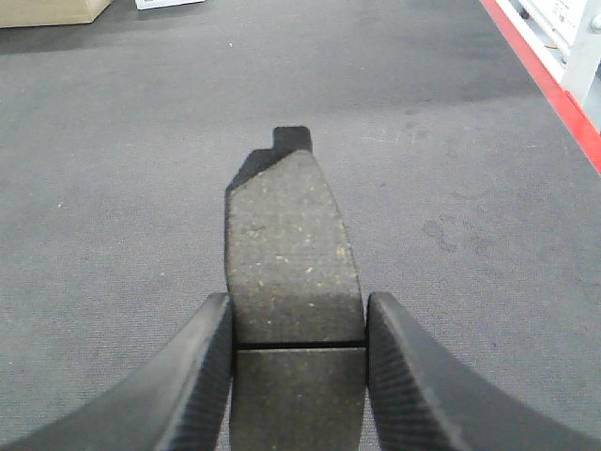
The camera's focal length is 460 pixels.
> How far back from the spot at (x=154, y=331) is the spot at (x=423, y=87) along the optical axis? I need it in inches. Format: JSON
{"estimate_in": 10}
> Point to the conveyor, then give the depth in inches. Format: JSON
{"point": [123, 141], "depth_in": 25}
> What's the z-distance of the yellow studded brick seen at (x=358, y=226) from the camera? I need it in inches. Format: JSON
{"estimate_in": null}
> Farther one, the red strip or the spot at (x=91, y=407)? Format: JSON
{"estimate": "red strip"}
